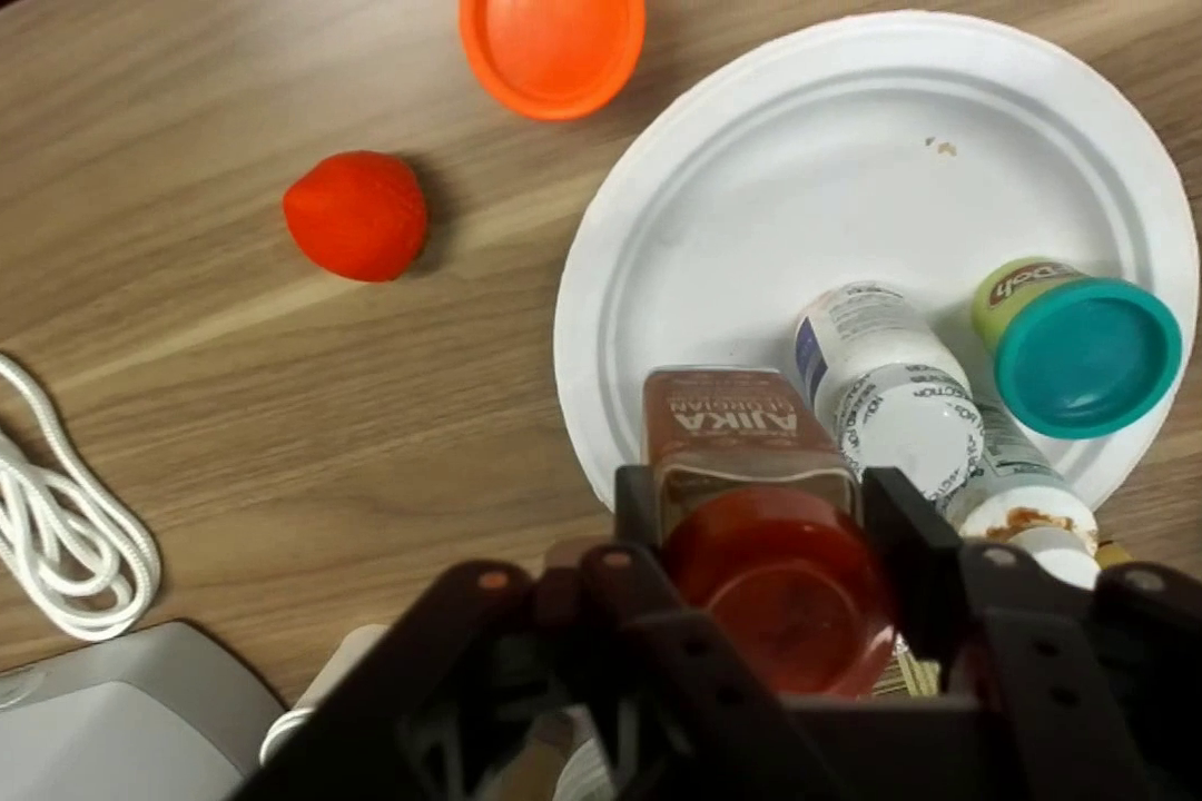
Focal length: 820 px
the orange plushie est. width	44 mm.
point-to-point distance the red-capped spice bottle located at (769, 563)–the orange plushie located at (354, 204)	185 mm.
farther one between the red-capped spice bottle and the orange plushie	The orange plushie.
